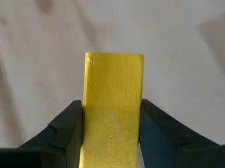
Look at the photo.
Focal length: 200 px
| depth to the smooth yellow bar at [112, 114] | 3.7 inches. |
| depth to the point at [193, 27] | 6.9 inches. |
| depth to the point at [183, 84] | 6.7 inches. |
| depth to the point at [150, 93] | 6.7 inches. |
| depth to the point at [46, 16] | 7.3 inches. |
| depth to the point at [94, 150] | 3.6 inches. |
